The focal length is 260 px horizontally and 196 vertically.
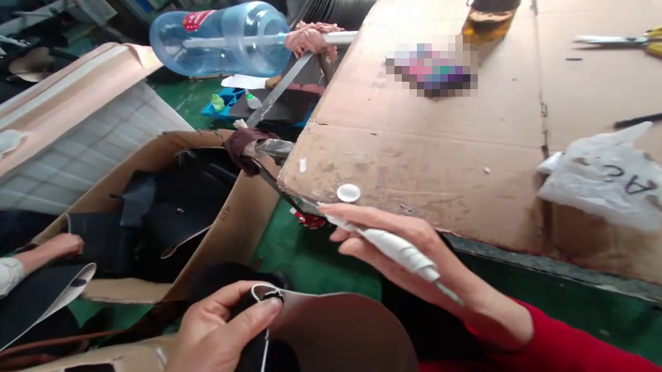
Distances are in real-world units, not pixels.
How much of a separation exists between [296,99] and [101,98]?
0.772 m

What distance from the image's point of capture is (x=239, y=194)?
0.767m

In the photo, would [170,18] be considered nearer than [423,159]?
No

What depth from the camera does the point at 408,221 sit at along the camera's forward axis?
25.8 centimetres

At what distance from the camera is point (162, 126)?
1021mm

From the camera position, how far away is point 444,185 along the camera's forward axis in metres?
0.363

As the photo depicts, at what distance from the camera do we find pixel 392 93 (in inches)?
17.31

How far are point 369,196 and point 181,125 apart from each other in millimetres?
1104

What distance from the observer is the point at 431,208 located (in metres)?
0.356

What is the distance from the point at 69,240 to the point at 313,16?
1.125m

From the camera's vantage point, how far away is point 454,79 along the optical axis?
427mm

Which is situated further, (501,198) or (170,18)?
(170,18)

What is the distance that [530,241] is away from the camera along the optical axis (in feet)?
1.088

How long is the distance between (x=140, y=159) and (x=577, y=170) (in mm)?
1151

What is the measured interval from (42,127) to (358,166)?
1076mm

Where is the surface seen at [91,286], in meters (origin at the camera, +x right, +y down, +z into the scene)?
(-0.666, 0.363, 0.755)

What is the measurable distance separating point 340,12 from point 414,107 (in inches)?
26.26

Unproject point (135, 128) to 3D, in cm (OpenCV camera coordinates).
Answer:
(-79.0, -30.0, 94.0)

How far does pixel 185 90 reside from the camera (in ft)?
5.633

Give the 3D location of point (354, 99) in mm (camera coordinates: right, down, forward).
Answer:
(44, -206, 444)
